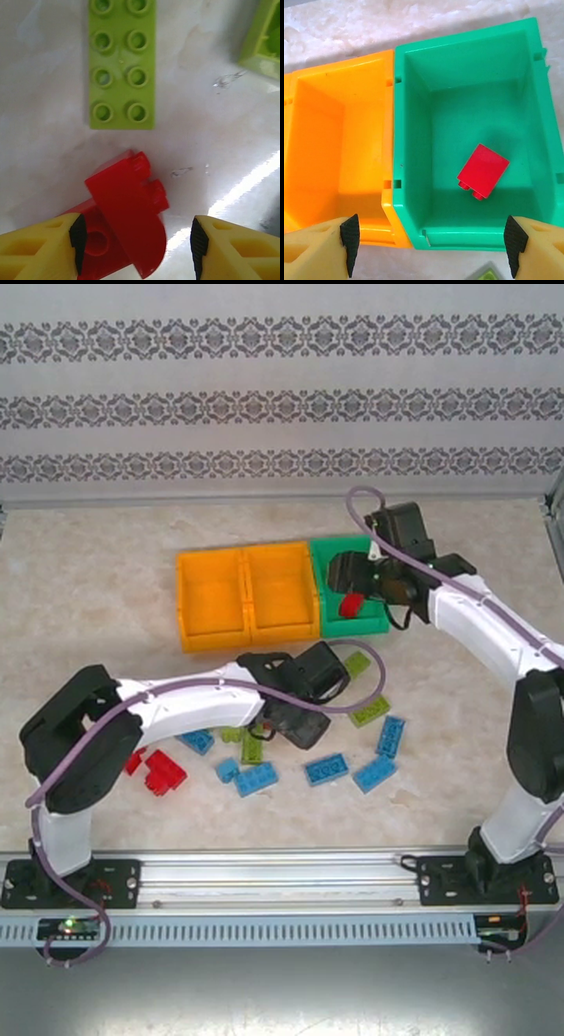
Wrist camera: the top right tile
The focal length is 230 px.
**Question:** how far is the single red brick at (482, 171) away from the gripper tips
(Unit: inches) Digits only.
**Answer:** 4.8

**Question:** How much do the fingers need to go left or right to get in line with the green bin at (476, 73), in inches? Digits only. Use signs: + is right.
**Answer:** 1.9

**Question:** Distance from the jaw tips to the green bin at (476, 73) along the approach axis, in inches? Digits only.
**Answer:** 6.9

**Question:** For the green bin at (476, 73), give the up-or-down offset from the gripper's boresight in the wrist image. (Unit: inches) Digits only. Count up as positive.
**Answer:** 1.2

